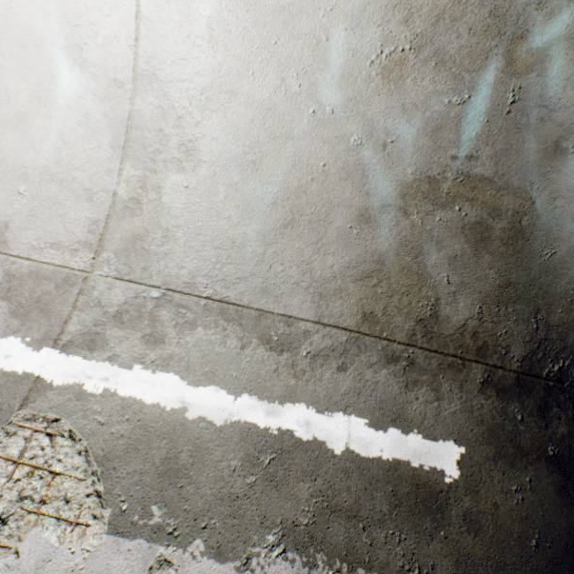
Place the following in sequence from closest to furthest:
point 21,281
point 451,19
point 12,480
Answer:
1. point 12,480
2. point 451,19
3. point 21,281

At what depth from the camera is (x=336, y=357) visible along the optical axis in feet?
4.78

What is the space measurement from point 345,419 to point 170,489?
77 cm

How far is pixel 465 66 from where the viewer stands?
4.70 ft

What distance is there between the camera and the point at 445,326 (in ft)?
5.07

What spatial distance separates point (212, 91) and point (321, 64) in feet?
1.82

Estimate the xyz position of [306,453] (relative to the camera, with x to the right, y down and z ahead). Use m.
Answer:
(0.09, 0.71, 1.30)

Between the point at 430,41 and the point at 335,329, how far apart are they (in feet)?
4.64

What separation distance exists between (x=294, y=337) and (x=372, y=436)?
1.82 ft

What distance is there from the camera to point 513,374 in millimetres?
1519

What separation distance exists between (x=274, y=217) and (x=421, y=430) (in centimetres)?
123

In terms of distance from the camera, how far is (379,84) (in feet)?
4.83

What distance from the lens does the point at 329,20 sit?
141 cm

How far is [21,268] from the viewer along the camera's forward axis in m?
1.53

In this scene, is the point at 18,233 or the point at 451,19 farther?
the point at 18,233

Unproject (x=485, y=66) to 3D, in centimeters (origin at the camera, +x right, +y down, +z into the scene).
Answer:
(93, -104, 143)

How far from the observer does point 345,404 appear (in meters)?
1.39

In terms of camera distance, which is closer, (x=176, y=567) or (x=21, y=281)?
(x=176, y=567)

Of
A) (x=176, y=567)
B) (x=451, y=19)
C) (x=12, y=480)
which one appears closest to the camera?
(x=176, y=567)

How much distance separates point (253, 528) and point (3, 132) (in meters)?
2.28

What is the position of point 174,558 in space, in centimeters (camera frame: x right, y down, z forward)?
(-41, 100, 112)

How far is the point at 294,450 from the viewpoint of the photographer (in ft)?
4.26

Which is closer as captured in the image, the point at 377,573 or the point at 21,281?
the point at 377,573
